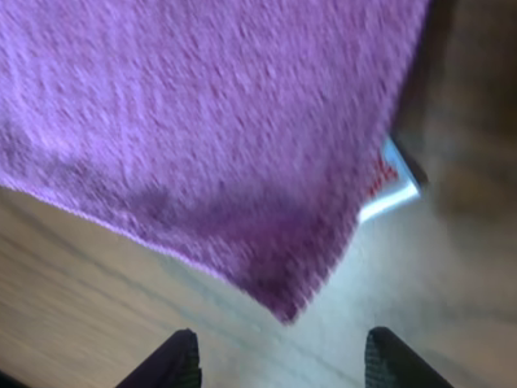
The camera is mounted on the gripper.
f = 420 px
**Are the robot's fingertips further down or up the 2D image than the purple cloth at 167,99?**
The robot's fingertips are further down in the 2D image.

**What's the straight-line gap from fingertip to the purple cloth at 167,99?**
The gap is 3.1 in.

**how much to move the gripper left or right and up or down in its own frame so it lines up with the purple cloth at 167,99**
Move the gripper 1.3 in left and 1.9 in up.

